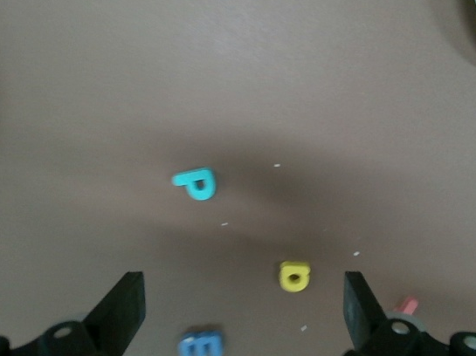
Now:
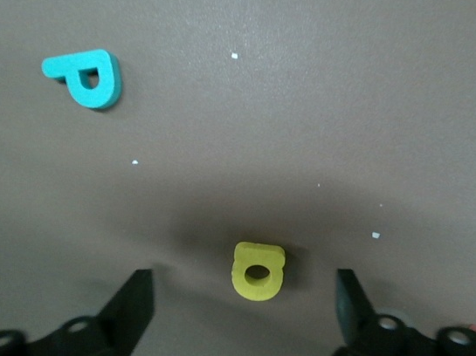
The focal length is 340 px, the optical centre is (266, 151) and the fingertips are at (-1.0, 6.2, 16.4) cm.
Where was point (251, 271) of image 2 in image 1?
[291, 277]
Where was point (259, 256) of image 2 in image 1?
[295, 269]
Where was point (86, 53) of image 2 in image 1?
[197, 172]
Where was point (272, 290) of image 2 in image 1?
[302, 285]
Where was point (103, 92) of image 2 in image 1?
[206, 192]
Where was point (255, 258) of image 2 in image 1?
[293, 270]
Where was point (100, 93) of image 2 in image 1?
[205, 193]
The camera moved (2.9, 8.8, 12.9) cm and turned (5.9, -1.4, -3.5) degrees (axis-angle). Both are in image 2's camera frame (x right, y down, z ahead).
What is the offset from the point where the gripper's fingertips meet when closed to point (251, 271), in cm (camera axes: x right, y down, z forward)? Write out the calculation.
Match in image 1: (291, 277)
Lens distortion: small
With the camera's turn undone = (291, 277) rotated by (-5.9, 1.4, 3.5) degrees = (291, 320)
Parallax in y = 320 − 271 = 49 px
Pixels from centre = 320 − 151 = 169 px
Depth = (focal length × move down − pixels from centre × move ahead) / parallax = (340 × 8.8 − 169 × 12.9) / 49 = (2992 − 2180.1) / 49 = 811.9 / 49 = 16.6 cm
Right of the camera = (x − centre x) × depth / focal length = (251 − 266) × 16.6 / 340 = -0.7 cm
Down from the camera = (y − centre y) × depth / focal length = (271 − 151) × 16.6 / 340 = 5.9 cm
From the fingertips = (right, down, depth) − fingertips = (-0.7, 5.9, 16.6) − (-1.0, 6.2, 16.4) = (0.3, -0.3, 0.2) cm
If I closed now, would that point be between the fingertips? yes
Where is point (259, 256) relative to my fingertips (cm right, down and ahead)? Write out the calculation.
Match in image 1: (295, 269)
Lens distortion: small
With the camera's turn undone = (295, 269) rotated by (-5.9, 1.4, 3.5) degrees = (296, 312)
Parallax in y = 312 − 256 = 56 px
Pixels from centre = 312 − 151 = 161 px
Depth = (focal length × move down − pixels from centre × move ahead) / parallax = (340 × 8.8 − 161 × 12.9) / 56 = (2992 − 2076.9) / 56 = 915.1 / 56 = 16.3 cm
Right of the camera = (x − centre x) × depth / focal length = (259 − 266) × 16.3 / 340 = -0.3 cm
Down from the camera = (y − centre y) × depth / focal length = (256 − 151) × 16.3 / 340 = 5.0 cm
From the fingertips = (right, down, depth) − fingertips = (-0.3, 5.0, 16.3) − (-1.0, 6.2, 16.4) = (0.7, -1.2, -0.1) cm
If I closed now, would that point be between the fingertips? maybe
